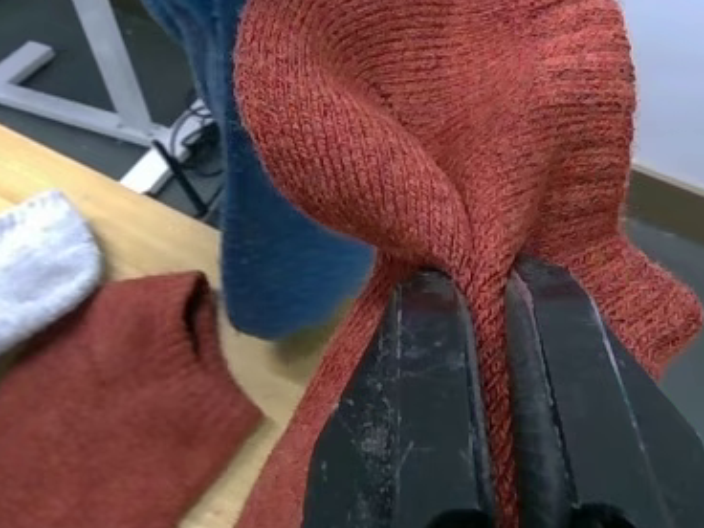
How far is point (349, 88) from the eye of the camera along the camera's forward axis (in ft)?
0.354

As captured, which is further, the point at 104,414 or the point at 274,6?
the point at 104,414

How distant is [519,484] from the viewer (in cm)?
6.9

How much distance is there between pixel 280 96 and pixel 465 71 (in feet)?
0.099

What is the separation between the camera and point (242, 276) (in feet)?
0.828

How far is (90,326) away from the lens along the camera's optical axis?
307mm

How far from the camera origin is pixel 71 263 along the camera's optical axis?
1.032 ft

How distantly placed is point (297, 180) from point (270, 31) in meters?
0.023

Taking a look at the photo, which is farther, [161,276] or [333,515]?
[161,276]

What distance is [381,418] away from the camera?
0.231 ft

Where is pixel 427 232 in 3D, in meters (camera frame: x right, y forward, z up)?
(0.010, 0.097, 0.004)

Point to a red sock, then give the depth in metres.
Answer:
(452, 69), 0.113 metres

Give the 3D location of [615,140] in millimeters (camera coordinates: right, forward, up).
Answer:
(39, 107, 18)

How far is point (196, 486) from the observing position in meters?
0.265

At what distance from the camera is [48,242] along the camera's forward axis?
0.318 meters

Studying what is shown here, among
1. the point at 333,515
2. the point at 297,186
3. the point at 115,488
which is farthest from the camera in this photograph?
the point at 115,488
